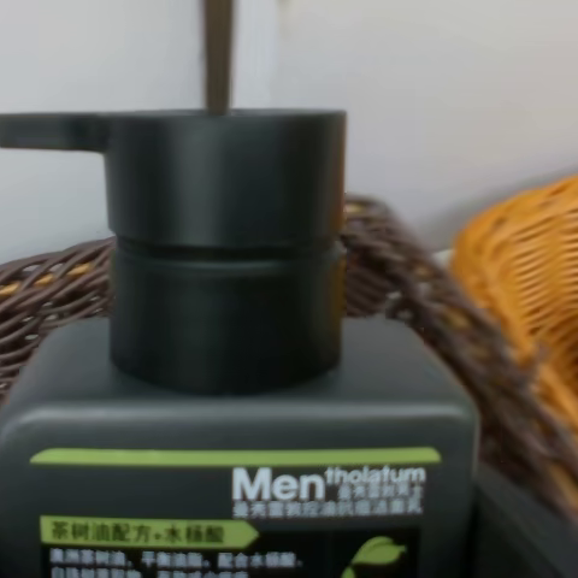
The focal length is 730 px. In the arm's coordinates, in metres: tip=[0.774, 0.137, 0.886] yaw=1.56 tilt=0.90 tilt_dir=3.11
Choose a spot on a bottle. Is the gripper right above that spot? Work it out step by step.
Bottle: at (229, 396)
Where the gripper would land: (219, 472)
Error right in the image ≈ 0.000 m
Error up in the image ≈ 0.002 m
Image right, in the arm's axes = (cos(yaw), sin(yaw)) = (cos(1.56), sin(1.56)) = (0.011, 1.000)
Image up, in the arm's axes = (-sin(yaw), cos(yaw)) = (-1.000, 0.011)
Move = error right * image right + error up * image up = 0.000 * (0.011, 1.000) + 0.002 * (-1.000, 0.011) = (-0.002, 0.000) m
Goal = tip + move = (0.774, 0.137) + (-0.002, 0.000) = (0.772, 0.137) m
Length of the move = sqrt((-0.002)^2 + 0.000^2) = 0.002 m
Lined up (within 0.02 m)? 0.002 < 0.02, so yes
